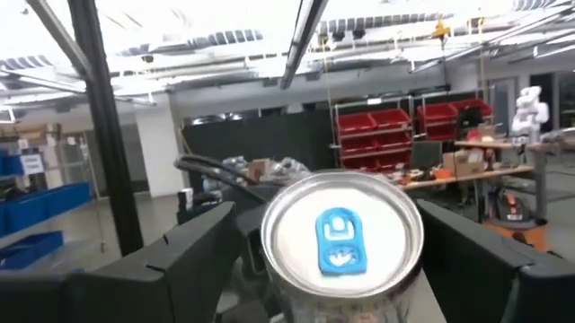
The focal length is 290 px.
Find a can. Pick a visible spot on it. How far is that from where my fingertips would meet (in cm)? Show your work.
Where the fingertips would meet: at (316, 212), depth ≈ 10.9 cm
Can: at (342, 231), depth ≈ 9.9 cm
Forward = object depth - fingertip depth = 9.9 - 10.9 = -1.0 cm
Right of the fingertips ≈ 0.8 cm
Down from the fingertips ≈ 0.5 cm
Straight-line distance = √(forward² + right² + down²) = √((-1.0)² + 0.8² + 0.5²) = 1.4 cm
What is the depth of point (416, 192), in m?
4.14
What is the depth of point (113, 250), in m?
4.01
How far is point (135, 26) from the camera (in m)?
3.55
